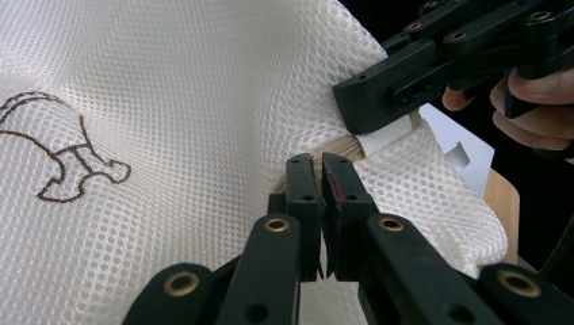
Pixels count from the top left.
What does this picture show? A black gripper reaches toward a tan strip on the edge of white mesh fabric, while a second black gripper, with a person's fingers near it, holds the fabric at the right.
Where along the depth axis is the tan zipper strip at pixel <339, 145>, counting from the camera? roughly 4.6 inches
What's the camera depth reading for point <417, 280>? roughly 2.1 inches
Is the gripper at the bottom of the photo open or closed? It looks closed or nearly closed.
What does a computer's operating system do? It manages the computer's hardware and lets other programs run.
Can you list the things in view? White mesh fabric with dark brown stitching, a tan strip, two black grippers, a person's fingers and part of a light wooden surface.
